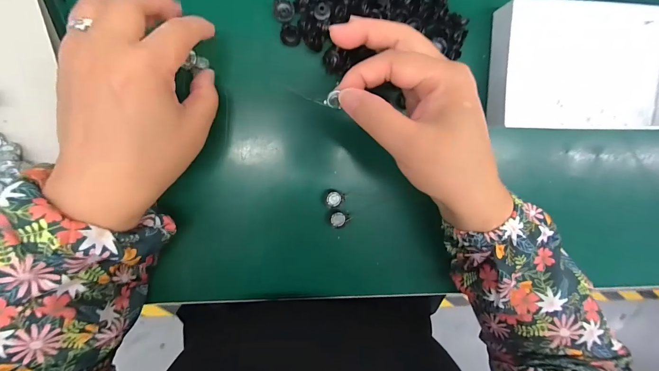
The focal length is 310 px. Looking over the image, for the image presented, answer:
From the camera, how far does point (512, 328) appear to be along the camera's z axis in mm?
242

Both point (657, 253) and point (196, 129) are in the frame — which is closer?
point (196, 129)

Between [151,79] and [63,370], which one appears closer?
[151,79]

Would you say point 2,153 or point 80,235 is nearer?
point 80,235

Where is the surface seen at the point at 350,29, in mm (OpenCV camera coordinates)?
(13, -98, 192)

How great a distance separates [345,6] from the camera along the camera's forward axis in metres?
0.239

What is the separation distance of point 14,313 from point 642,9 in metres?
0.567

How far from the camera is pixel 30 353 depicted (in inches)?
7.50

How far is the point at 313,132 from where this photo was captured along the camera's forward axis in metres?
0.289

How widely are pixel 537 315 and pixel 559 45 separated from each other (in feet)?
1.044

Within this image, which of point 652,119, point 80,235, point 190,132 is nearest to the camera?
point 80,235

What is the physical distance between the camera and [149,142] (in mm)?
172

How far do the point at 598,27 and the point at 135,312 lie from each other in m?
0.526

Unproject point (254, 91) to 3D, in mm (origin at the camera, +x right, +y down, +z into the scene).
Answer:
(-66, -82, 268)

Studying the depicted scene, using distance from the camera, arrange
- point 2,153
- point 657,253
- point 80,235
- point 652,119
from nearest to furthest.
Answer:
point 80,235 → point 2,153 → point 652,119 → point 657,253

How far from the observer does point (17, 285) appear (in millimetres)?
170

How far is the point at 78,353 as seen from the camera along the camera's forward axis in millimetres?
208

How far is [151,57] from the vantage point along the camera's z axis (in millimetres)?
162

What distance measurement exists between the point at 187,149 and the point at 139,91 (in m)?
0.044

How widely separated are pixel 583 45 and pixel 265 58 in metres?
0.352

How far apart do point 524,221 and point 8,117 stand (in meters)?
0.361

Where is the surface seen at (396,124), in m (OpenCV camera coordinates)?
(0.037, -0.034, 0.169)

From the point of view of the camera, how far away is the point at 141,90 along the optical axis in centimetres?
16.2
